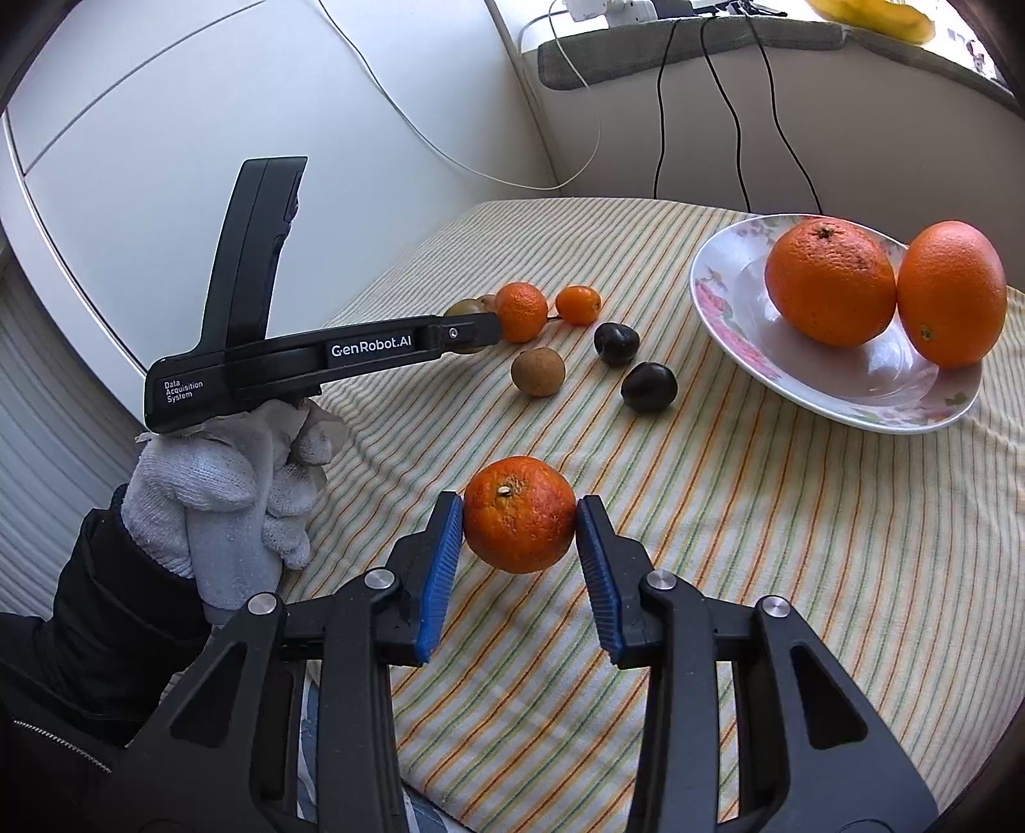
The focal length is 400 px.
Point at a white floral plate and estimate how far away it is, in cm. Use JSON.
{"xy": [731, 320], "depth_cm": 17.2}
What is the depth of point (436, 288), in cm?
34.7
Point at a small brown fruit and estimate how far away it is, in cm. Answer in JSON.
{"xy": [538, 371], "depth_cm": 20.0}
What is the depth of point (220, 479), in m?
0.12
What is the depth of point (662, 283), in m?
0.24
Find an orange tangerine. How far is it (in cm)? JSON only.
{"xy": [519, 512], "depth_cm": 11.4}
